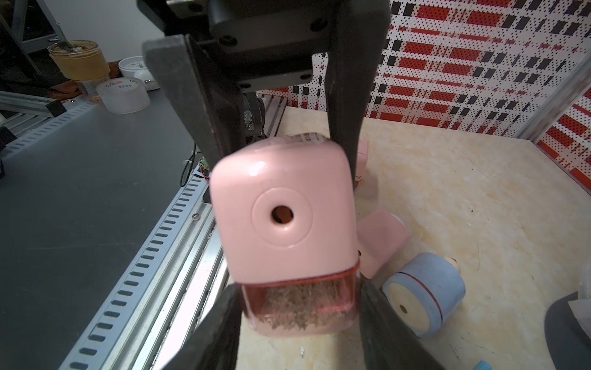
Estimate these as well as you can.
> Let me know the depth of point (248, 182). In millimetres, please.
76 millimeters
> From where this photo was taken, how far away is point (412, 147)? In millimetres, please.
527 millimeters
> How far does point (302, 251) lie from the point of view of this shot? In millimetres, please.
81 millimeters
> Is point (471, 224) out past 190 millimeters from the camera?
yes
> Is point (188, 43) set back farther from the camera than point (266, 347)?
no
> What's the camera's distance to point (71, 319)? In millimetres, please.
241 millimeters
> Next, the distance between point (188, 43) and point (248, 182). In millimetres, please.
59 millimeters
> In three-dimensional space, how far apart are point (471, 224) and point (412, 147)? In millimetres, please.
216 millimeters
